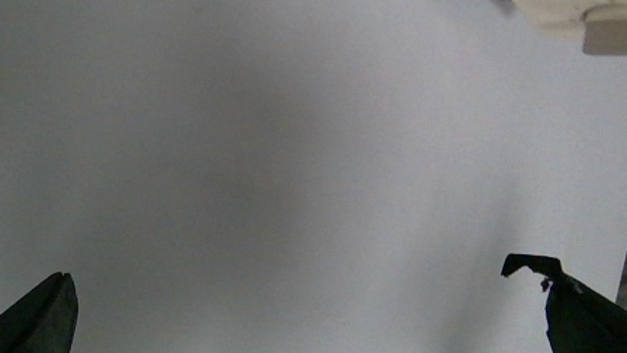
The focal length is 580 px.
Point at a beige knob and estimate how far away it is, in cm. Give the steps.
Position in the image: (621, 28)
Edges: (623, 6), (623, 55)
Apparent size = 55 − 6 = 49 px
Actual size ≈ 2.4 cm
Distance = focal length × actual size / apparent size = 580 × 2.4 / 49 = 28.4 cm
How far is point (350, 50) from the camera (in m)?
0.252
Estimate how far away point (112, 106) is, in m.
0.173
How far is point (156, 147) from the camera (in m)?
0.186
